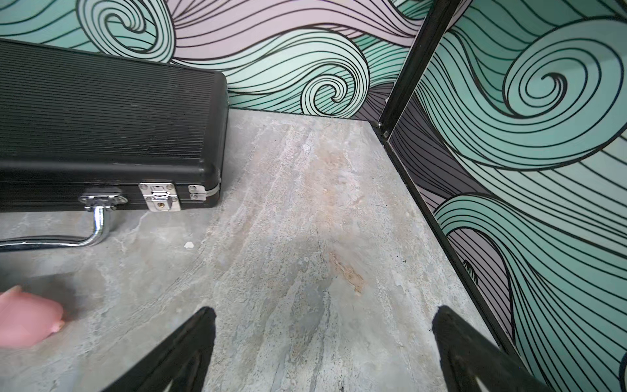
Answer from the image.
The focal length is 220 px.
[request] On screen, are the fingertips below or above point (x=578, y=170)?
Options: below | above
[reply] below
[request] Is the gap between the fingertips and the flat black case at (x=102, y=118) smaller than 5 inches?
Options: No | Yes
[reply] No
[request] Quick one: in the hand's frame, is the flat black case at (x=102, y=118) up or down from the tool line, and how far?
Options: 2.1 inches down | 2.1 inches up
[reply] 2.1 inches up
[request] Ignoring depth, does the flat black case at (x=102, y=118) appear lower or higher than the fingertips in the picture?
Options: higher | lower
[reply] higher
